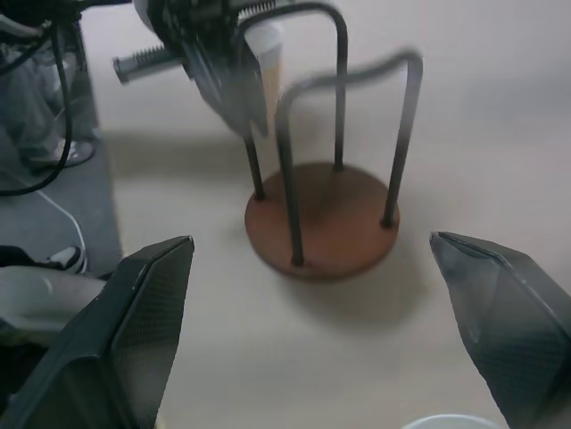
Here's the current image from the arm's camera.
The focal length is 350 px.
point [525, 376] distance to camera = 0.066 m
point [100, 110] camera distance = 0.409 m
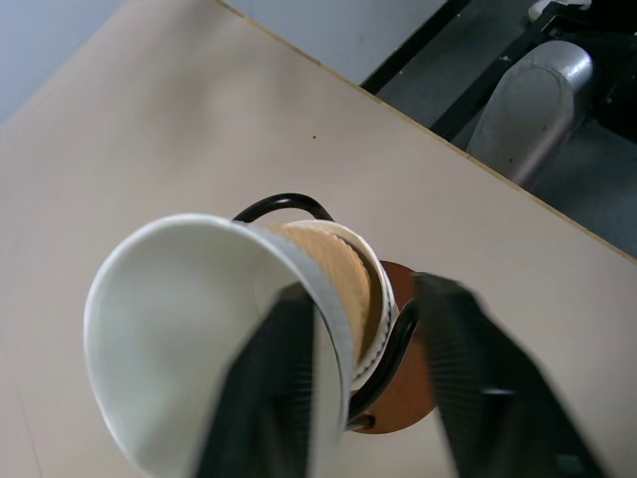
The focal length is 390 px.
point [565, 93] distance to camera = 0.382 m
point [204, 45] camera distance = 0.383 m
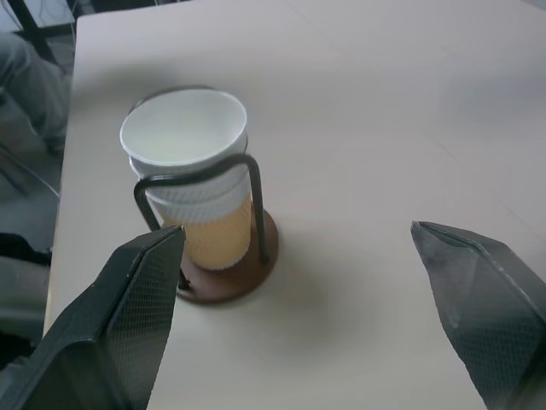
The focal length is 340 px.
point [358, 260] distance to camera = 0.271 m
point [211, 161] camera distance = 0.175 m
